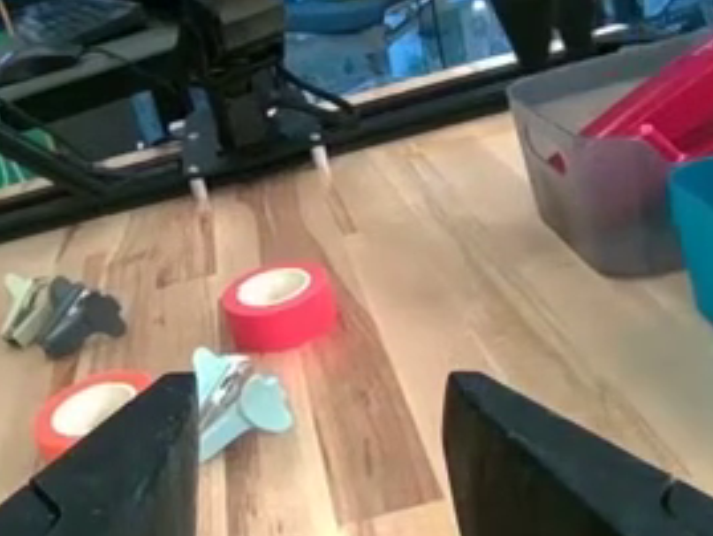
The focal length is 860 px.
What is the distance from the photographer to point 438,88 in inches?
32.07

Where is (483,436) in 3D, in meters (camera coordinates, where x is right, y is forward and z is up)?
(0.013, 0.092, -0.018)

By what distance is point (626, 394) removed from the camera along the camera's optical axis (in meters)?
0.387

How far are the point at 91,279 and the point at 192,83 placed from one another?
8.21 inches

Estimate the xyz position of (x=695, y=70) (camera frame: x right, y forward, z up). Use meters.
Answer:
(0.188, 0.504, 0.111)

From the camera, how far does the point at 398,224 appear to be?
598mm

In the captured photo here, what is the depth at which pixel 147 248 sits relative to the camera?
65.5 centimetres

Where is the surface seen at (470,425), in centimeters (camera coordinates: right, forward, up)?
(1.2, 9.7, -1.7)

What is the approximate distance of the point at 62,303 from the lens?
0.537 meters

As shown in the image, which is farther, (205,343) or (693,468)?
(205,343)

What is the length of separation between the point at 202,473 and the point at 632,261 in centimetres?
24.7

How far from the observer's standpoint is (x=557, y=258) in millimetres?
507

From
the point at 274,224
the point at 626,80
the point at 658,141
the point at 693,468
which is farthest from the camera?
the point at 274,224

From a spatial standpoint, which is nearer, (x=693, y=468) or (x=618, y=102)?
(x=693, y=468)

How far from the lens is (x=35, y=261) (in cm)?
68.2

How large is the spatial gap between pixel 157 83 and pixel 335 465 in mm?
876

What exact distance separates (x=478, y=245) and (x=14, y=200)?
0.474 metres

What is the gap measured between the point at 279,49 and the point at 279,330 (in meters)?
0.347

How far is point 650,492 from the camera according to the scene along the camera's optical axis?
7.5cm

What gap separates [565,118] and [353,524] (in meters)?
0.302

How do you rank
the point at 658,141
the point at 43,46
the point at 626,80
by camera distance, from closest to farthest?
1. the point at 658,141
2. the point at 626,80
3. the point at 43,46

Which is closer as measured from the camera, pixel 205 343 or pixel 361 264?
pixel 205 343

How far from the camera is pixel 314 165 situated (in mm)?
747
